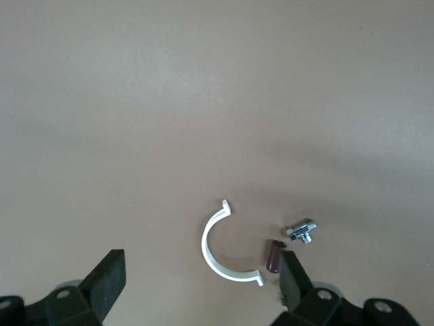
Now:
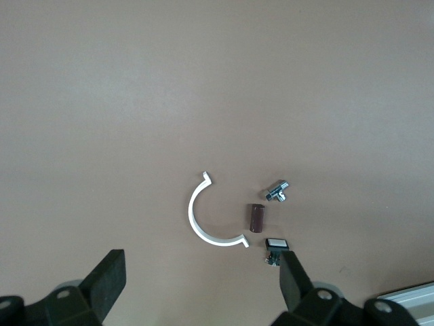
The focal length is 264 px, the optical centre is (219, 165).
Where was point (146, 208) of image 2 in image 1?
[158, 228]
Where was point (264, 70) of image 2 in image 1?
[306, 94]
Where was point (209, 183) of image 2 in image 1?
[229, 213]
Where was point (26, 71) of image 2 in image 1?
[45, 69]
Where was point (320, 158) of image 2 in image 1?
[357, 201]
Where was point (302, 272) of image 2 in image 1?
on the gripper
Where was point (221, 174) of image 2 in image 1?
[242, 204]
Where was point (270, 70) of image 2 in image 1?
[314, 95]
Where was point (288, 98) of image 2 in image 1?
[330, 129]
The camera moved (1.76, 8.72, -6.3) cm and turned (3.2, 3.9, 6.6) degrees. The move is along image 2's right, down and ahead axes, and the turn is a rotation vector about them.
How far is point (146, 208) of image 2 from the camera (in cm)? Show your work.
Match in image 1: (158, 228)
Lens distortion: small
Without the rotation = (158, 228) rotated by (-3.2, -3.9, -6.6) degrees = (146, 253)
Shift in y = 253 - 208 = 45 px
Pixels from centre = 253 - 165 = 88 px
Depth = (focal length * move down - pixels from centre * move ahead) / shift = (264 * 8.72 - 88 * (-6.3)) / 45 = (2302.08 - (-554.4)) / 45 = 2856.48 / 45 = 63.5 cm
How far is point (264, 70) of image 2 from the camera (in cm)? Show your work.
Match in image 1: (306, 94)
Lens distortion: small
Without the rotation = (306, 94) rotated by (-3.2, -3.9, -6.6) degrees = (278, 103)
Shift in y = 103 - 70 = 33 px
Pixels from centre = 103 - 165 = -62 px
Depth = (focal length * move down - pixels from centre * move ahead) / shift = (264 * 8.72 - (-62) * (-6.3)) / 33 = (2302.08 - 390.6) / 33 = 1911.48 / 33 = 57.9 cm
